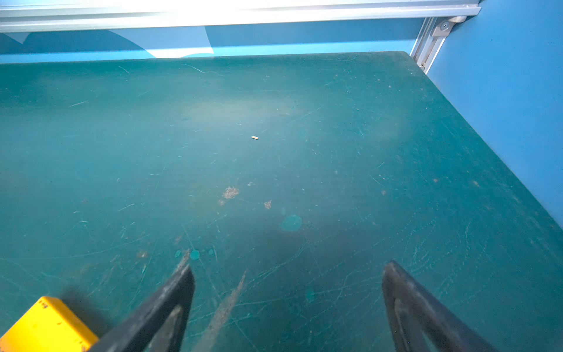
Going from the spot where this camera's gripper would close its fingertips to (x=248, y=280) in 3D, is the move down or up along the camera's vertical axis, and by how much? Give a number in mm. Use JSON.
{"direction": "down", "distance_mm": 35}

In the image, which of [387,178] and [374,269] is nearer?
[374,269]

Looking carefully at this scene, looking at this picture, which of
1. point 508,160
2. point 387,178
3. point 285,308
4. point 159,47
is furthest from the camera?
point 159,47

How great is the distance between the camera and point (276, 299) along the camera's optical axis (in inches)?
5.67

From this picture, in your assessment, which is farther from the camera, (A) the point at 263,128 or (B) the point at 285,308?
(A) the point at 263,128

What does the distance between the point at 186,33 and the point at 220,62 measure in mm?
79

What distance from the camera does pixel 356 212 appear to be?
7.19 inches

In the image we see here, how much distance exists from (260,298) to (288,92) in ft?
0.811

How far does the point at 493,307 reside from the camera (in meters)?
0.138

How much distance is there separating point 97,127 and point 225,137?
0.587 ft

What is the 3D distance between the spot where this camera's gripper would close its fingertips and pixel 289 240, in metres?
0.076

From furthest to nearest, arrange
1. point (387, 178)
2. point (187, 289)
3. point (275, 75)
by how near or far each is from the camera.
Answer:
1. point (275, 75)
2. point (387, 178)
3. point (187, 289)

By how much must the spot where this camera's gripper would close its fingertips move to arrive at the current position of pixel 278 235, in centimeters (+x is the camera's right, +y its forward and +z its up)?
(-0.4, 7.8, -1.0)

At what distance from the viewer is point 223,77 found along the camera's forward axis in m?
0.330

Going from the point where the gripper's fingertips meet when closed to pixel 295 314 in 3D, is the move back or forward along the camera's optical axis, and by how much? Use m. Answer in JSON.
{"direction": "forward", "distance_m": 0.045}

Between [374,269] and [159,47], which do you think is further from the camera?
[159,47]

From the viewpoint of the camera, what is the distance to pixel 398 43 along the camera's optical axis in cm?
37.2

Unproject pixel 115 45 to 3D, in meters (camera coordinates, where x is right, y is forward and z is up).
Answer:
(-0.319, 0.371, 0.204)

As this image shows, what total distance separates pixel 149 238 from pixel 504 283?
11.15 inches

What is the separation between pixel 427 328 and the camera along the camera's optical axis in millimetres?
67

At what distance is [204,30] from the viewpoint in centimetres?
35.7

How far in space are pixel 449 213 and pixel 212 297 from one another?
21.2cm

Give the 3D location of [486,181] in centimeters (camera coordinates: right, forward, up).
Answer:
(20.4, 19.9, -1.9)

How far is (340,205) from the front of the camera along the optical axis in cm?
18.7

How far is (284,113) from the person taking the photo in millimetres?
272

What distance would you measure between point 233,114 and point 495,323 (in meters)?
0.301

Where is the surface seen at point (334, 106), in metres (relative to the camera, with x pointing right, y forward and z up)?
(0.070, 0.276, 0.071)
